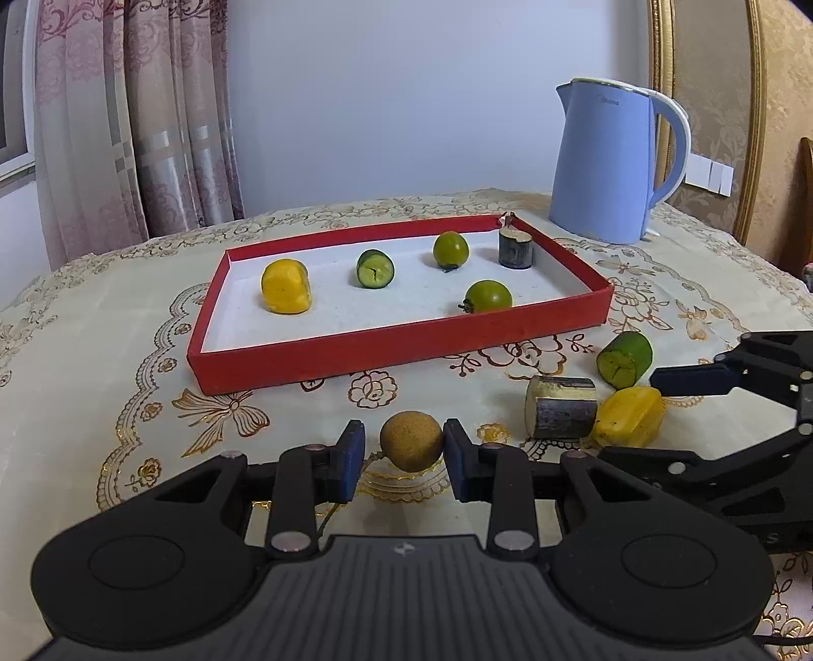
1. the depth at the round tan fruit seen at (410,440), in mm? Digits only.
137
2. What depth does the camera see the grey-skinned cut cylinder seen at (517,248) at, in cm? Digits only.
35.6
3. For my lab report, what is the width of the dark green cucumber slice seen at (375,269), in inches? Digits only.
1.3
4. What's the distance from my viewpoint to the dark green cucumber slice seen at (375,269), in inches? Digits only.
12.9
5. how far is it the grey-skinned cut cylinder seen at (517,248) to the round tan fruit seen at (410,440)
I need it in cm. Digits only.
27.5
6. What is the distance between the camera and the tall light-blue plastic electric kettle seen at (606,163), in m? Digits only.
0.417
